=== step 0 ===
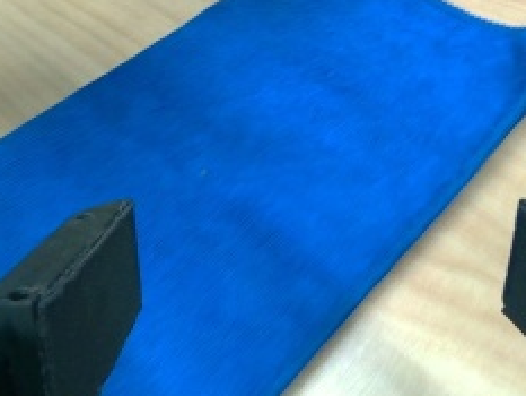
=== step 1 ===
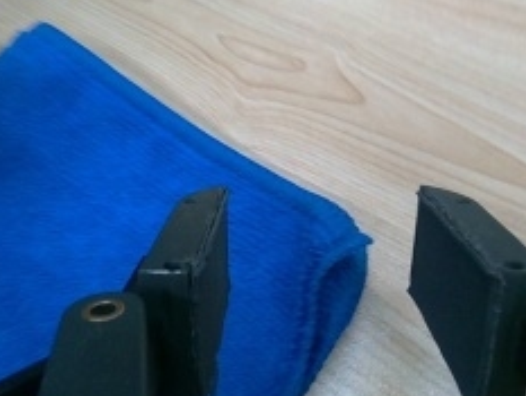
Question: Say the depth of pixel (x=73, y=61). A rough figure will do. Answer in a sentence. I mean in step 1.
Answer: I'd say 178 millimeters.

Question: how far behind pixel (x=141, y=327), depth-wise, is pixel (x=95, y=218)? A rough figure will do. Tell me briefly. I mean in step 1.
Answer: Looks like 77 millimeters.

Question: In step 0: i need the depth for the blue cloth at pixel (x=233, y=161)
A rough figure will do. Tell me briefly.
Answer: Roughly 194 millimeters from the viewpoint.

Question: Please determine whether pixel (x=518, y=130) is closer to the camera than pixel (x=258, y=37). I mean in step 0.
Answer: yes

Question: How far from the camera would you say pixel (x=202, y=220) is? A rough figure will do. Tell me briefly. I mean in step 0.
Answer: 179 millimeters, roughly.

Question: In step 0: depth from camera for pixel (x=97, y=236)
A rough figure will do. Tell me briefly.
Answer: Roughly 82 millimeters from the viewpoint.

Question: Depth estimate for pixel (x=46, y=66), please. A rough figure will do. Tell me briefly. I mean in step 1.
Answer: Looks like 179 millimeters.

